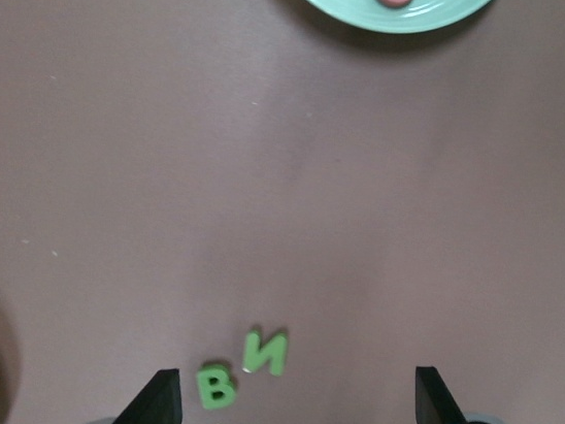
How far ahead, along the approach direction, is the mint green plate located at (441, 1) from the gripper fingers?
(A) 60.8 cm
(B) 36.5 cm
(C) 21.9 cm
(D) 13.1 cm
D
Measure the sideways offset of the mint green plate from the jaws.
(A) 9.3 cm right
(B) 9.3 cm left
A
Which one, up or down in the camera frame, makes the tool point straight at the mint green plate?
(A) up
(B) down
A
